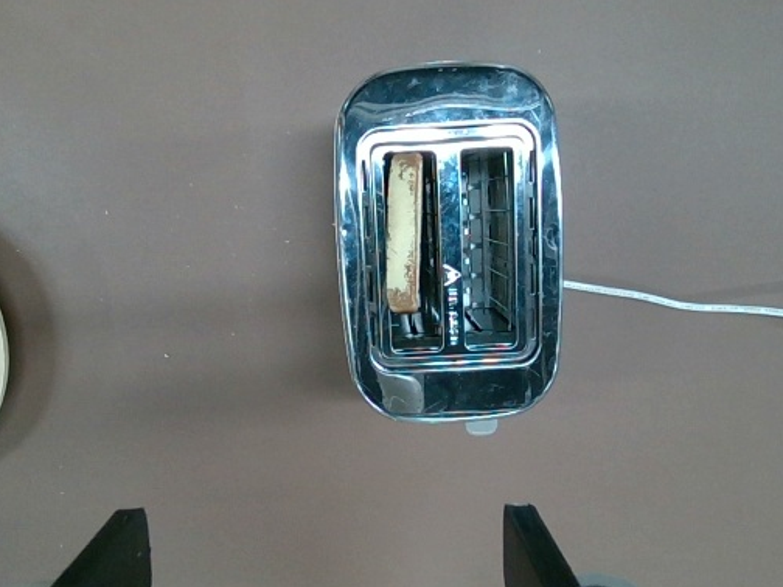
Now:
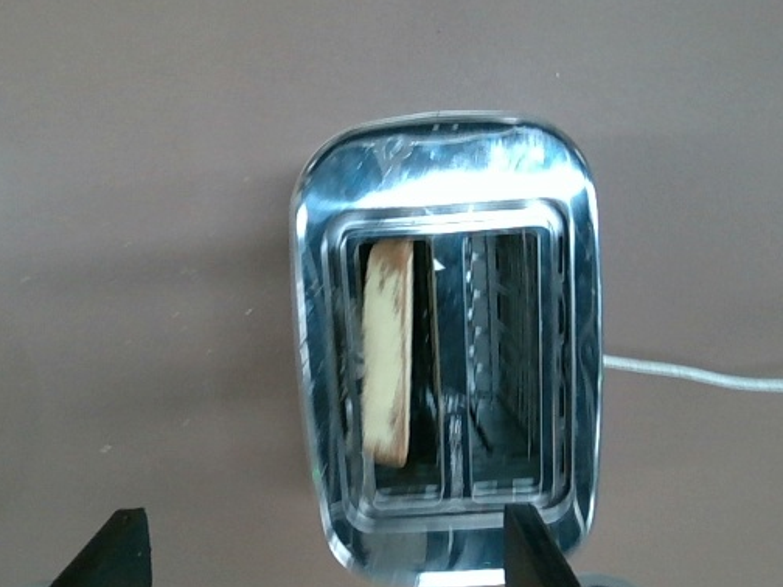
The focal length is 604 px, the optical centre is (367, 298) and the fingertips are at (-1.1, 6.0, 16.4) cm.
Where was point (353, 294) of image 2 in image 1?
[378, 195]
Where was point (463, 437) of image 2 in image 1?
[459, 303]
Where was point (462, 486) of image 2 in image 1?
[457, 341]
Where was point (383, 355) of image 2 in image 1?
[402, 222]
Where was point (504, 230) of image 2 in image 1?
[490, 150]
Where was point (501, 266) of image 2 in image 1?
[491, 195]
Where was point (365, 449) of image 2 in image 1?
[386, 303]
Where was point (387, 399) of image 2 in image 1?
[403, 257]
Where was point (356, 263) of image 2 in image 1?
[381, 171]
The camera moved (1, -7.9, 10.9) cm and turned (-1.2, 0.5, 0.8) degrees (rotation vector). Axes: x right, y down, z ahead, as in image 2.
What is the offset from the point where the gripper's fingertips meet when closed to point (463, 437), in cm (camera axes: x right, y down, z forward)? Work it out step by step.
In image 1: (459, 303)
Lens distortion: small
With the camera's turn undone = (459, 303) rotated by (1.2, -0.5, -0.8) degrees = (454, 289)
Shift in y = 289 − 437 = -148 px
Pixels from centre = 289 − 298 = -9 px
Depth = (focal length × move down − pixels from centre × move ahead) / shift = (604 × (-7.9) − (-9) × 10.9) / (-148) = (-4771.6 − (-98.1)) / (-148) = -4673.5 / (-148) = 31.6 cm
Right of the camera = (x − centre x) × depth / focal length = (463 − 367) × 31.6 / 604 = 5.0 cm
Down from the camera = (y − centre y) × depth / focal length = (437 − 298) × 31.6 / 604 = 7.3 cm
Offset = (right, down, depth) − fingertips = (5.0, 7.3, 31.6) − (-1.1, 6.0, 16.4) = (6.1, 1.3, 15.2) cm
Would closing now pinch that exact spot? no
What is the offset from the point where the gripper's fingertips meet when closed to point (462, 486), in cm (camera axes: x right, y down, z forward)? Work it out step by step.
In image 1: (457, 341)
Lens distortion: small
With the camera's turn undone = (457, 341) rotated by (1.2, -0.5, -0.8) degrees = (452, 327)
Shift in y = 327 − 486 = -159 px
Pixels from centre = 327 − 298 = 29 px
Depth = (focal length × move down − pixels from centre × move ahead) / shift = (604 × (-7.9) − 29 × 10.9) / (-159) = (-4771.6 − 316.1) / (-159) = -5087.7 / (-159) = 32.0 cm
Right of the camera = (x − centre x) × depth / focal length = (462 − 367) × 32.0 / 604 = 5.0 cm
Down from the camera = (y − centre y) × depth / focal length = (486 − 298) × 32.0 / 604 = 10.0 cm
Offset = (right, down, depth) − fingertips = (5.0, 10.0, 32.0) − (-1.1, 6.0, 16.4) = (6.1, 4.0, 15.6) cm
Would closing now pinch that exact spot? no
